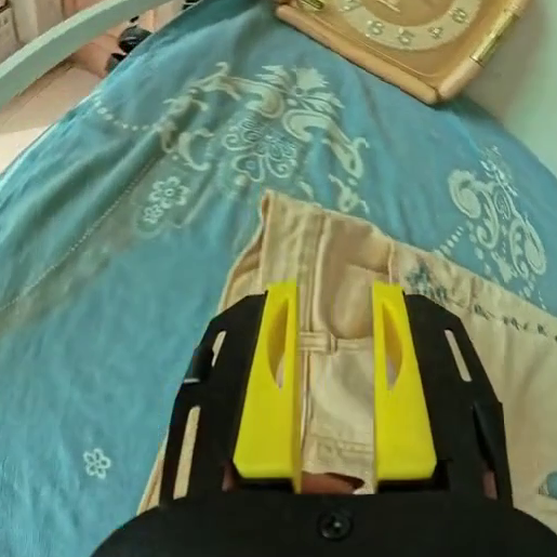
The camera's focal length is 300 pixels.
Which one is more in the foreground, the spot at pixel (310, 77) or the spot at pixel (443, 467)? Tell me briefly. -> Should be the spot at pixel (443, 467).
How far off is the spot at pixel (396, 185) from whoever took this picture? Tell me briefly. -> Maybe 35.1 centimeters.
please estimate depth for the spot at pixel (317, 369)
Tell me briefly. -> Close to 23.4 centimeters.
